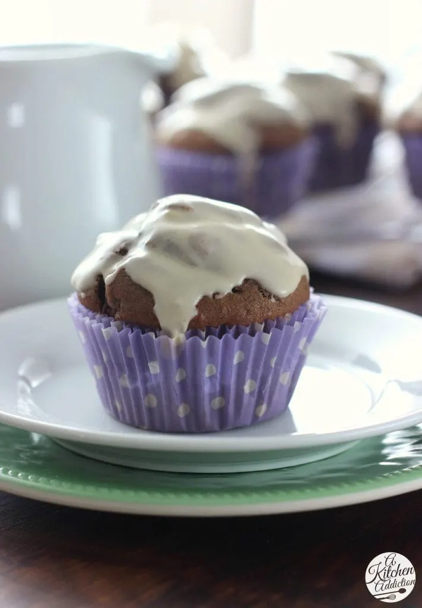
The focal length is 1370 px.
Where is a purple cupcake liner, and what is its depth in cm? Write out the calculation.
Pixel: (196, 370)
Edges: (92, 372), (301, 366)
Size in pixels = sqrt((301 - 92)^2 + (372 - 366)^2) = 209 px
True size: about 5.9 cm
Distance from the camera = focal length * true size / size in pixels = 1370 * 5.9 / 209 = 38.7 cm
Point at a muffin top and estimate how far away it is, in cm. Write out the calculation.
Pixel: (192, 268)
Edges: (73, 273), (305, 266)
Size in pixels = sqrt((305 - 73)^2 + (273 - 266)^2) = 232 px
True size: about 6.4 cm
Distance from the camera = focal length * true size / size in pixels = 1370 * 6.4 / 232 = 37.8 cm
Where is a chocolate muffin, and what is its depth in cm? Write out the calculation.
Pixel: (194, 317)
Edges: (70, 299), (313, 333)
Size in pixels = sqrt((313 - 70)^2 + (333 - 299)^2) = 245 px
True size: about 6.8 cm
Distance from the camera = focal length * true size / size in pixels = 1370 * 6.8 / 245 = 38.0 cm
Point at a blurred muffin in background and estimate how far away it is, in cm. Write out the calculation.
Pixel: (236, 145)
Edges: (156, 125), (313, 162)
Size in pixels = sqrt((313 - 156)^2 + (162 - 125)^2) = 161 px
True size: about 7.4 cm
Distance from the camera = focal length * true size / size in pixels = 1370 * 7.4 / 161 = 63.0 cm
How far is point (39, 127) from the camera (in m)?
0.46
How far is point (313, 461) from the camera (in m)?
0.35
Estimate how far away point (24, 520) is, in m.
0.34
